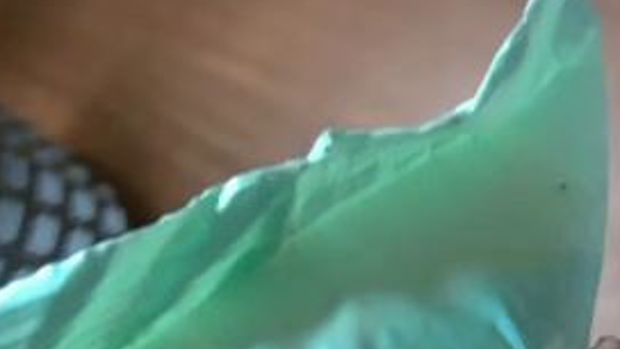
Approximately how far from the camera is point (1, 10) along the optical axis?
0.71m

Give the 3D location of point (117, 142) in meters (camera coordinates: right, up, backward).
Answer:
(-0.134, 0.021, -0.540)

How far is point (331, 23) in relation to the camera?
1.482ft

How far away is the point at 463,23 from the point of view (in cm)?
39.1

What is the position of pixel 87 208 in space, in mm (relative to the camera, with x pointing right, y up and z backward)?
(-121, -20, -418)

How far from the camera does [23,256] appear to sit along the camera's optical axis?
38.0cm

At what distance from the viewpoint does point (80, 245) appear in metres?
0.41

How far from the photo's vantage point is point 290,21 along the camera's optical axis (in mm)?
476

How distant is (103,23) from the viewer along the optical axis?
606mm

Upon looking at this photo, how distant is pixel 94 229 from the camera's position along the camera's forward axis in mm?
418

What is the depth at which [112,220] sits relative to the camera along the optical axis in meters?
0.44

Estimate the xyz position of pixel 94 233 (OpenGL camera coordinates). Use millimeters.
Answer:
(-118, -34, -418)
